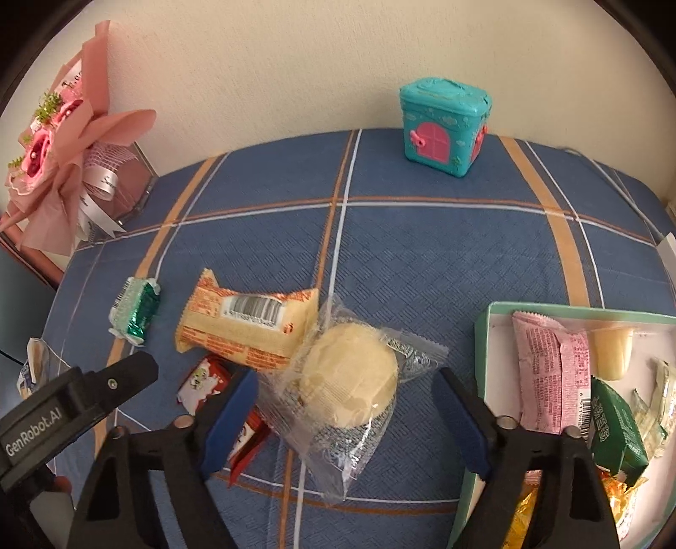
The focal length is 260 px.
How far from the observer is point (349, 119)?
11.02 inches

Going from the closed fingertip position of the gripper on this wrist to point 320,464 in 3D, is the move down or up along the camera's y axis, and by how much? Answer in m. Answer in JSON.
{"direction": "down", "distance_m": 0.045}

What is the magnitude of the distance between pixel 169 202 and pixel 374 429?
37.7 cm

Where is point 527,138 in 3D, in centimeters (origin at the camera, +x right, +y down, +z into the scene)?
(25.7, -22.1, 24.1)

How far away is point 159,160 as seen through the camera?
0.329 m

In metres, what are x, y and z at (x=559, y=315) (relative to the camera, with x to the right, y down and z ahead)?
(0.136, 0.012, 0.121)

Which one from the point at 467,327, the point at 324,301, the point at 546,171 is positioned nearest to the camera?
the point at 467,327

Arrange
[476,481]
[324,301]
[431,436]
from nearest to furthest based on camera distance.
1. [476,481]
2. [431,436]
3. [324,301]

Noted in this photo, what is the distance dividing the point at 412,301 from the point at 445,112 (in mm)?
163

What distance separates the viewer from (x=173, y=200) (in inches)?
11.60

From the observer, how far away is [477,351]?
139mm

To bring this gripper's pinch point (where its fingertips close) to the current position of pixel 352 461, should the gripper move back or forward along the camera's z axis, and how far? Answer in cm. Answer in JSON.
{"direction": "back", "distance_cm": 2.5}

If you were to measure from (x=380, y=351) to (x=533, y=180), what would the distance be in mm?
253

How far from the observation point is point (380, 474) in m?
0.125

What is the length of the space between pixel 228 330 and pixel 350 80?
304 mm

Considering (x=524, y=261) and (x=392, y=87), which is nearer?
(x=524, y=261)

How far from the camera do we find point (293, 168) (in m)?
0.263

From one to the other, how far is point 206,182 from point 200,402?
0.941 feet

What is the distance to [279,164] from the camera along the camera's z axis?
272 mm

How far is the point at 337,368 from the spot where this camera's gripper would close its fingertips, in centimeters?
1.6

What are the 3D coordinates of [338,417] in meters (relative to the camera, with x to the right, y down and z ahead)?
(-0.002, 0.054, 0.109)

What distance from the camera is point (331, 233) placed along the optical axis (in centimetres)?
20.3

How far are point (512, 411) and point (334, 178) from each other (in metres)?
0.248

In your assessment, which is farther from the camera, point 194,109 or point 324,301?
point 194,109

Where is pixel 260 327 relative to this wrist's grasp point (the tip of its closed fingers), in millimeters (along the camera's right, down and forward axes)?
(-49, -19, 17)

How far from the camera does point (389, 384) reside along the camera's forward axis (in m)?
0.115

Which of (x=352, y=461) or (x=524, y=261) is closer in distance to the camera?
(x=352, y=461)
